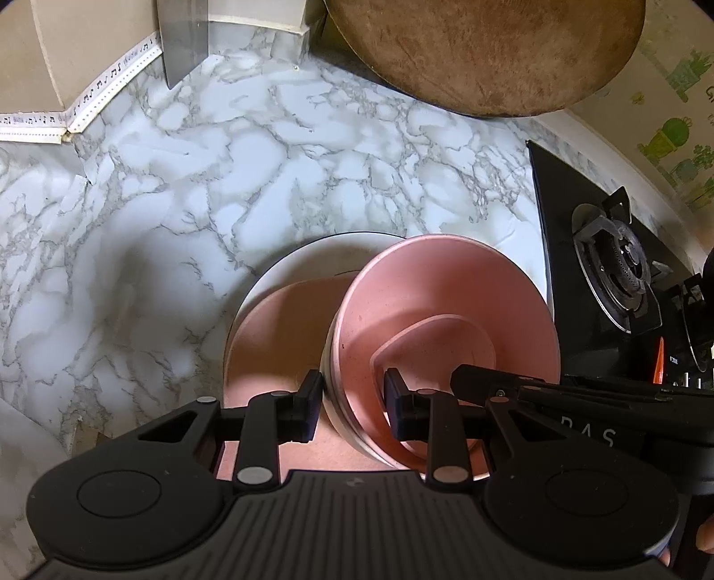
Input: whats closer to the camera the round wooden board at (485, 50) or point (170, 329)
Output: Point (170, 329) is closer.
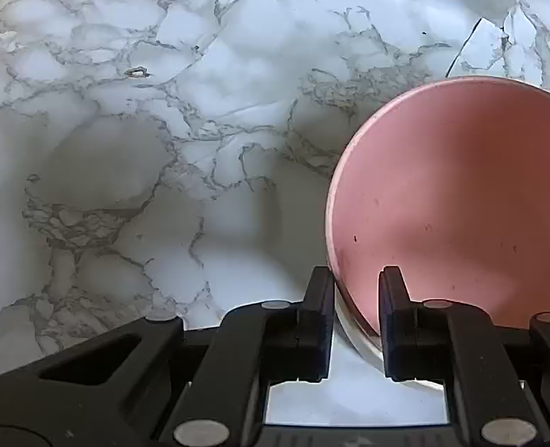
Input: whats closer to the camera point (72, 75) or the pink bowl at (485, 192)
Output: The pink bowl at (485, 192) is closer.
